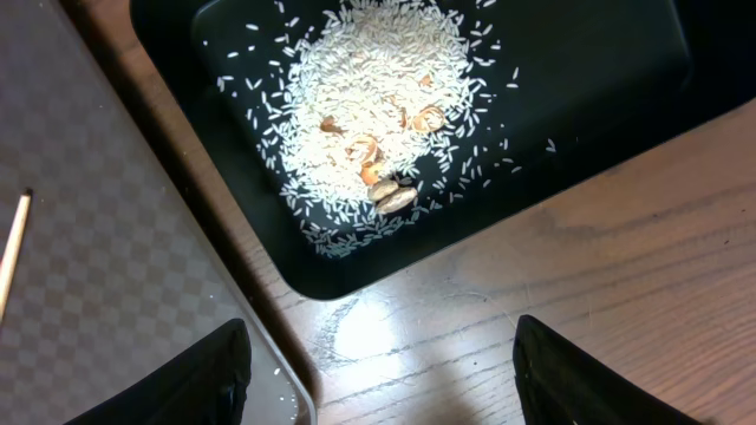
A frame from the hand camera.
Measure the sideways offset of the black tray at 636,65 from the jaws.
14.9 cm to the right.
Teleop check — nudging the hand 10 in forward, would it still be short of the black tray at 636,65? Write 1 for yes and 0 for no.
0
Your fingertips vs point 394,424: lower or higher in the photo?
Higher.
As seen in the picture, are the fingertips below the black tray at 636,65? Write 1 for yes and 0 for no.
1.
